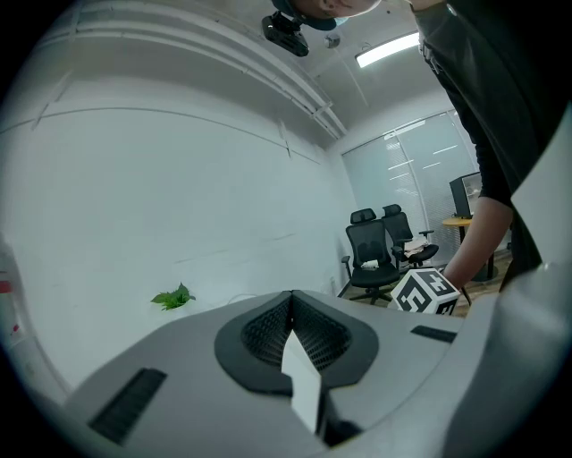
Input: Given pixel <217, 143> and pixel <234, 300>, return the one closer to the camera.
Output: pixel <234, 300>
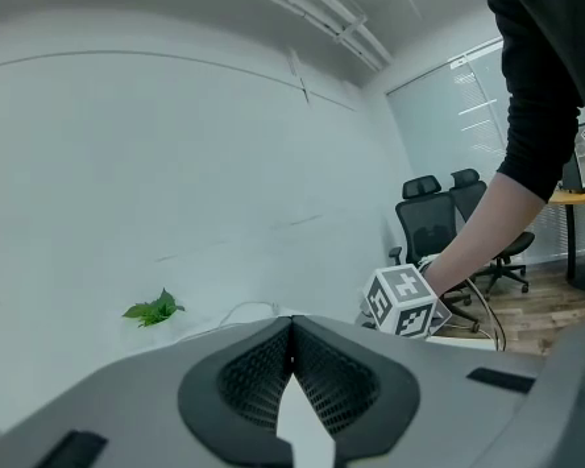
Input: Given pixel <243, 63> and pixel <352, 75>, return the one closer to the camera.
Output: pixel <243, 63>
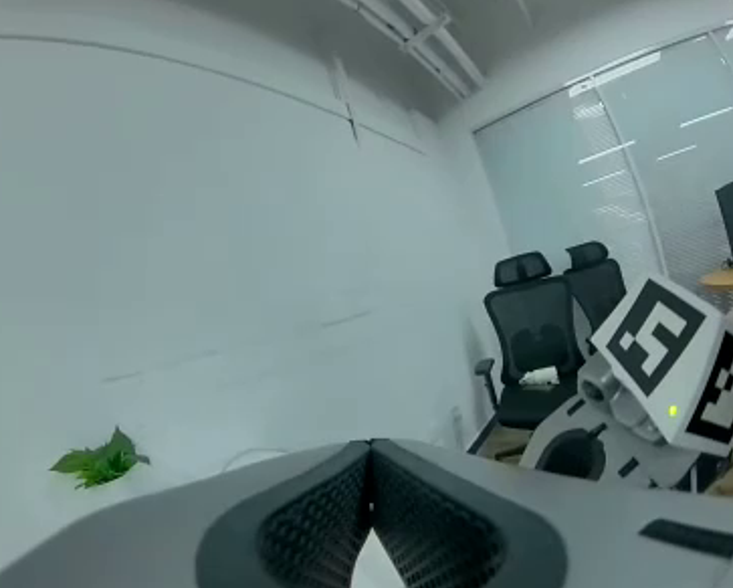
Input: Given pixel <602, 417> and pixel <645, 306>, return the one closer to the camera.
Output: pixel <645, 306>
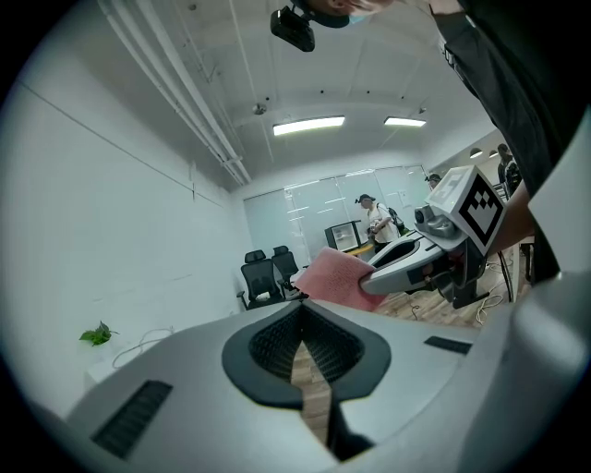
Input: Given pixel <244, 126> and pixel <275, 157>, return the one closer to the camera.
Output: pixel <244, 126>
